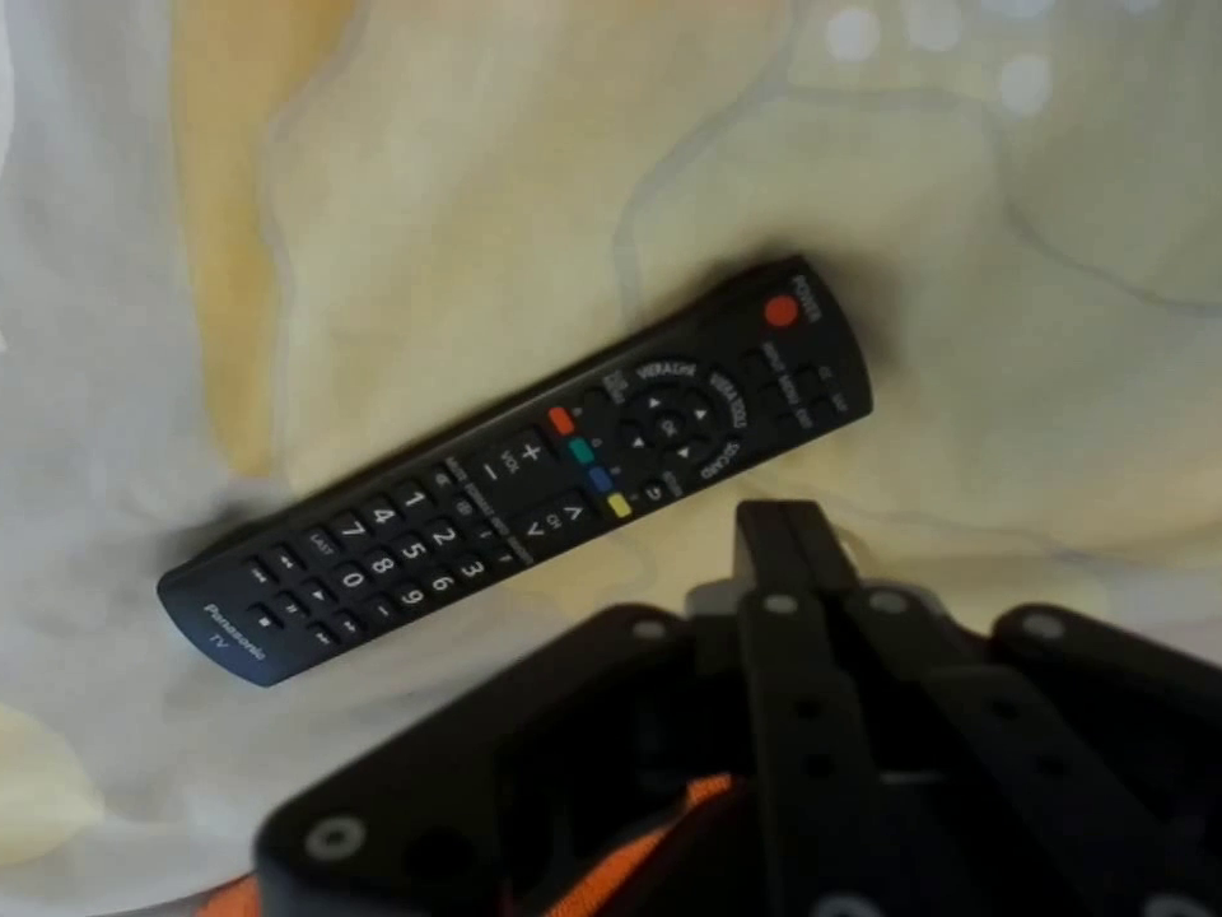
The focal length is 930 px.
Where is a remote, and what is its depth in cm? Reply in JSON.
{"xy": [518, 475], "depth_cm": 25.2}
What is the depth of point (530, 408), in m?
0.243
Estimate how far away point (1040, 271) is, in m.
0.239
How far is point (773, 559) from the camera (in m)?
0.142
